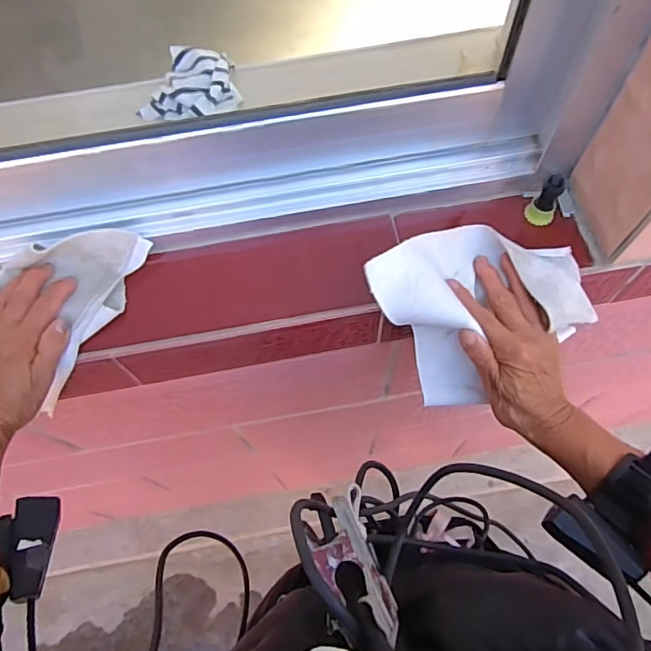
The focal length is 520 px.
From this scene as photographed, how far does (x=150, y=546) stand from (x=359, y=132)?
1.090 meters

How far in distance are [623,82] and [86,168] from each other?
0.474 meters

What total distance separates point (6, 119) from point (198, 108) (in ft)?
0.660

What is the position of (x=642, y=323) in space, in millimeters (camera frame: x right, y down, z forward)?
(376, -2, 614)

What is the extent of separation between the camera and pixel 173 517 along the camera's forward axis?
1.191 m

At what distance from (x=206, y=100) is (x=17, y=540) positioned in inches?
16.43

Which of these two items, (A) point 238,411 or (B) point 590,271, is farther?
(A) point 238,411

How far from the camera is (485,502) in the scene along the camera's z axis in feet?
4.303

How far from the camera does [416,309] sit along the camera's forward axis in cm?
41.2

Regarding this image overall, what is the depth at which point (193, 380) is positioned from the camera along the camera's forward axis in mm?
537

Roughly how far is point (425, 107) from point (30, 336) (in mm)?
420

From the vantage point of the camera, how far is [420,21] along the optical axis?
8.376ft

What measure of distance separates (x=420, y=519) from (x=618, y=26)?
0.389 meters

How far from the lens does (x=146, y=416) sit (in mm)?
607

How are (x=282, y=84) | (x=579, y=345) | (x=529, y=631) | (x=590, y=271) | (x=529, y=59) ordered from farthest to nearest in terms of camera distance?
(x=579, y=345) > (x=282, y=84) > (x=590, y=271) > (x=529, y=59) > (x=529, y=631)

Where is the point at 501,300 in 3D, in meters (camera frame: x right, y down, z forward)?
(0.150, -0.022, 0.443)

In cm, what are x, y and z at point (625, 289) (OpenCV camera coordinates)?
(29.2, -3.5, 50.4)

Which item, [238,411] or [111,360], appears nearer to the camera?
[111,360]

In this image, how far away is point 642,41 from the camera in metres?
0.371

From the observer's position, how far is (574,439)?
0.407m

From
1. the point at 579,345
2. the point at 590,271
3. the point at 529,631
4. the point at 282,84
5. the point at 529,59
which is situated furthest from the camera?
the point at 579,345

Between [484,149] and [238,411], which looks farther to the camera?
[238,411]

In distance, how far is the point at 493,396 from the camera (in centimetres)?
42.9
